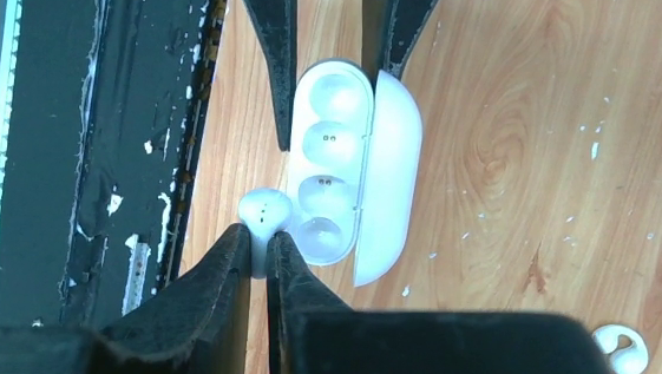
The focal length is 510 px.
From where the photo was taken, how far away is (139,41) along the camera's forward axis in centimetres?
28.9

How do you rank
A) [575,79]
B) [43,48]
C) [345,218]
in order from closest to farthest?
1. [345,218]
2. [575,79]
3. [43,48]

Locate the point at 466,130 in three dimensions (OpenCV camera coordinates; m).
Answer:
(0.072, -0.031, 0.281)

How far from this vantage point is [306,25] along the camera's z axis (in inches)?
10.98

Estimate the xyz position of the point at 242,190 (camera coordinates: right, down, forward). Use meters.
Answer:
(-0.053, 0.002, 0.299)

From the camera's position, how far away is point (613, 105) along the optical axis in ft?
0.894

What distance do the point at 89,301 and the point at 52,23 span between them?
0.179 meters

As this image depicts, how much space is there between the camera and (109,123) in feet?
0.981

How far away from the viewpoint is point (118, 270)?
12.47 inches

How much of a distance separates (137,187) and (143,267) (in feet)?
0.172

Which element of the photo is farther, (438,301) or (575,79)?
(438,301)

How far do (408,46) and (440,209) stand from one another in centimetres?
15.8

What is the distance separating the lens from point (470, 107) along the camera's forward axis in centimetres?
27.9

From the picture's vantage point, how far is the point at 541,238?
0.288m

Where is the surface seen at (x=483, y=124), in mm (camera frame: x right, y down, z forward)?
(80, -34, 280)

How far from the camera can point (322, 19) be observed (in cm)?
27.8

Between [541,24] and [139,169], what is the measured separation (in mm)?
239

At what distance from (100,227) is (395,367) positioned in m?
0.319

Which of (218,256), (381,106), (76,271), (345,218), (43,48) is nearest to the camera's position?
(218,256)

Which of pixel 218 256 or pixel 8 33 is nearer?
pixel 218 256

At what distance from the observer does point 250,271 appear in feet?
0.452

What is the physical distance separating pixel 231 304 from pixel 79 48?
25.6cm

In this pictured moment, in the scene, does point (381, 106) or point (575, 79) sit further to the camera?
point (575, 79)
